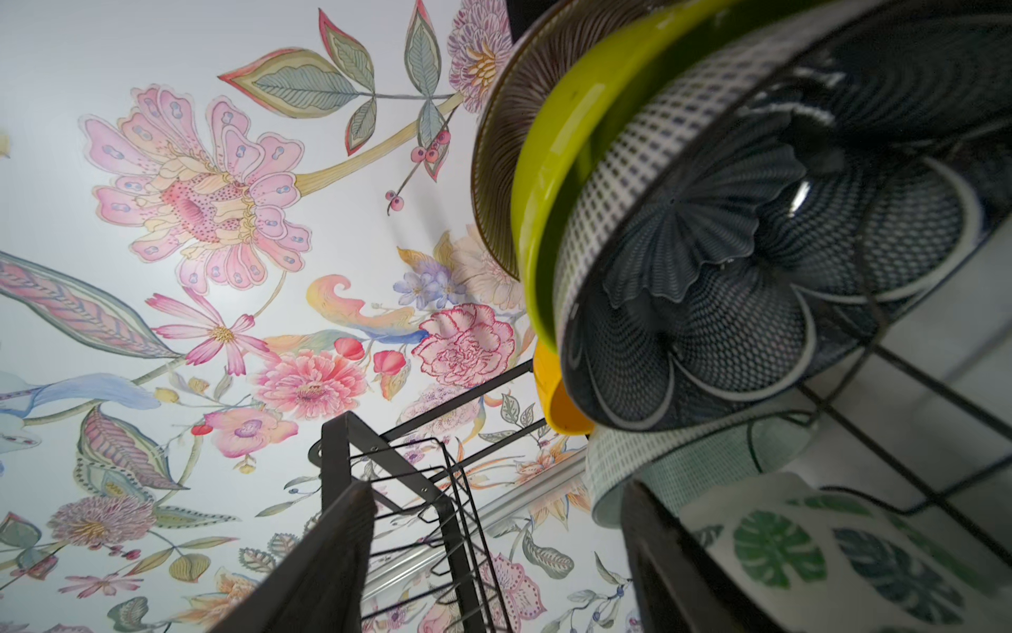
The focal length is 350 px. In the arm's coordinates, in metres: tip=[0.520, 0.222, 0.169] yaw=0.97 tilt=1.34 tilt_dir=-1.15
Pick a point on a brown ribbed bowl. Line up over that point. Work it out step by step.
Brown ribbed bowl: at (577, 22)
Going straight down, the gripper lands at: (906, 283)
Offset right in the picture ≈ -0.103 m
Offset up in the picture ≈ 0.009 m
Picture right, in the arm's axes = (cos(yaw), sin(yaw)) = (cos(0.97), sin(0.97)) = (0.565, 0.825)
Picture up, in the arm's axes = (-sin(yaw), cos(yaw)) = (-0.825, 0.565)
Move = offset right * picture right + offset up * picture up = -0.103 * (0.565, 0.825) + 0.009 * (-0.825, 0.565) = (-0.066, -0.080) m
Target = tip + move = (0.520, 0.222) + (-0.066, -0.080) = (0.454, 0.142) m
Distance to move = sqrt((-0.066)^2 + (-0.080)^2) = 0.104 m
Lined up before the move (within 0.02 m)? 0.104 >= 0.02, so no
